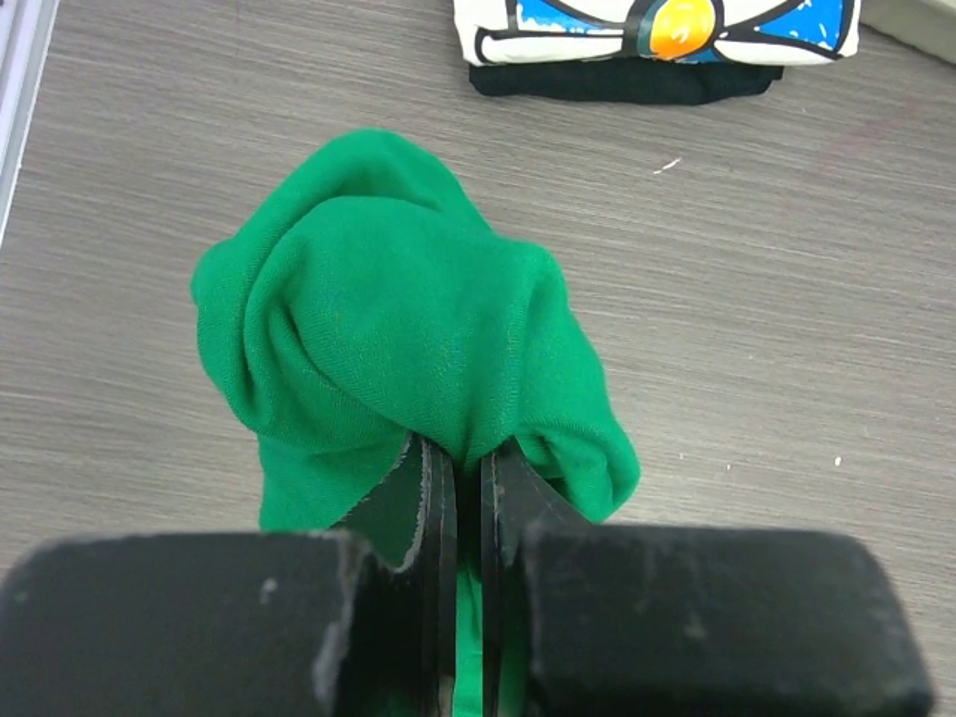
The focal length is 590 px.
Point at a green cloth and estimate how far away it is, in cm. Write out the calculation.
Position in the image: (369, 314)
Opposite edges: (236, 413), (564, 294)
Apparent size = √((564 - 236)² + (413 - 294)²) = 349 px
True size ≈ 8.2 cm
Depth = focal length × true size / apparent size = 590 × 8.2 / 349 = 13.9 cm
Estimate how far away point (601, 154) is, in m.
0.408
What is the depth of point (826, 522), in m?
0.406
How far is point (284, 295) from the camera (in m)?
0.133
